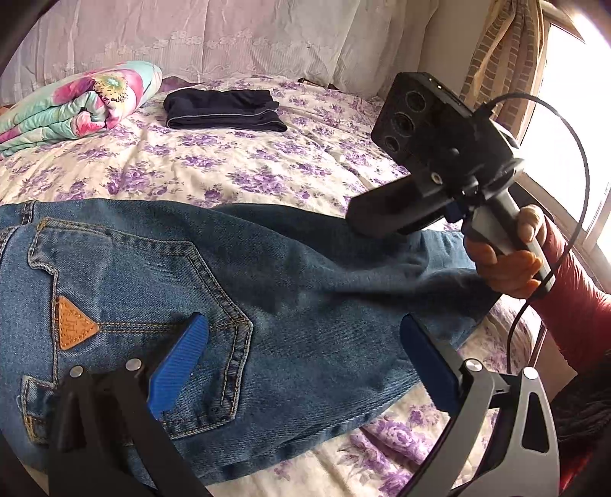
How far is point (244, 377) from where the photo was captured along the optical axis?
84 millimetres

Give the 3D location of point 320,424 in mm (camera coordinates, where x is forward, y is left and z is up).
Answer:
(76, -7, -70)

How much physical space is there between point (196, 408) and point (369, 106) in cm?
99.2

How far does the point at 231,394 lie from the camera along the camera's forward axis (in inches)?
3.01

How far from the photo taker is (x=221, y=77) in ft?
1.86

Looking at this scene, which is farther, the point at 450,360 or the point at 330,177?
the point at 330,177

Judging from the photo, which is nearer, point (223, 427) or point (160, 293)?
point (223, 427)

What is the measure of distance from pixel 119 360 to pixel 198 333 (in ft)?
0.12

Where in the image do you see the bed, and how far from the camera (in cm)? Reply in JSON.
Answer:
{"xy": [267, 172], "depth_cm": 28.6}

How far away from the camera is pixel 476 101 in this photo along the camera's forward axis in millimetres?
524

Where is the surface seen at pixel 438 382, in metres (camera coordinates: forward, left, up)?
(0.066, -0.050, -0.048)

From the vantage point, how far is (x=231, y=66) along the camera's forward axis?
0.55 meters

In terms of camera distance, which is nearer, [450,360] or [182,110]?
[450,360]

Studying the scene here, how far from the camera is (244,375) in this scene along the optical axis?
3.34 inches

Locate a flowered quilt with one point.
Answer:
[76, 103]

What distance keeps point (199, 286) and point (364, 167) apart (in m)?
0.43

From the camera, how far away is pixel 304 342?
0.10 meters

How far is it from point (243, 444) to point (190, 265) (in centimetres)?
9.1

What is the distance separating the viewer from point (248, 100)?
468 mm
